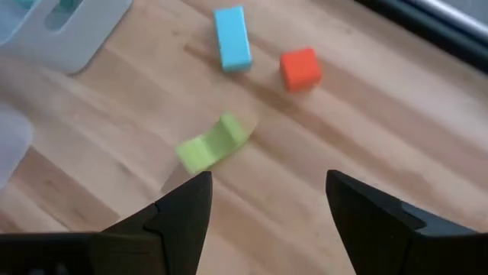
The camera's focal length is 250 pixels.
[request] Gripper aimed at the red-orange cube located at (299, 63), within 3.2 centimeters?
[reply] No
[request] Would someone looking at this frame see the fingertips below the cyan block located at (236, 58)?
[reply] Yes.
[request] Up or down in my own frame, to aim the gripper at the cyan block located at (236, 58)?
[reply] Go up.
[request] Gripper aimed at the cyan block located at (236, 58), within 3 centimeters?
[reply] No
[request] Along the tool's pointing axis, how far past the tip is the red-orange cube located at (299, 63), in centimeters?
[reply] Around 13.8 centimeters forward.
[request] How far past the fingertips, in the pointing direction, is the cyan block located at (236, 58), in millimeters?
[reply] Around 160 millimeters to go.
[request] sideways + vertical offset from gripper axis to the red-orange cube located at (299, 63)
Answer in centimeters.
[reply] Go 3.4 centimeters right and 4.0 centimeters up.
